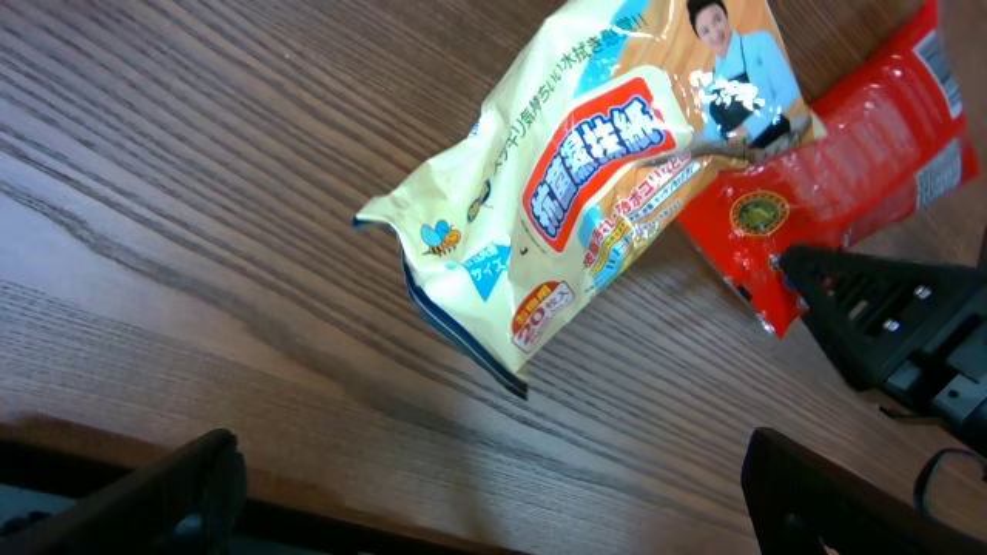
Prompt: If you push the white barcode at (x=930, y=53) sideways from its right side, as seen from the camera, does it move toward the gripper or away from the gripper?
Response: toward the gripper

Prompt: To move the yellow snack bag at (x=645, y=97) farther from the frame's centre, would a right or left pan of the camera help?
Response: left

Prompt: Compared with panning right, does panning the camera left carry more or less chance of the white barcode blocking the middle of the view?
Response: less

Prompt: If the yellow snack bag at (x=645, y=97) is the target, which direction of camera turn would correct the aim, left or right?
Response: right

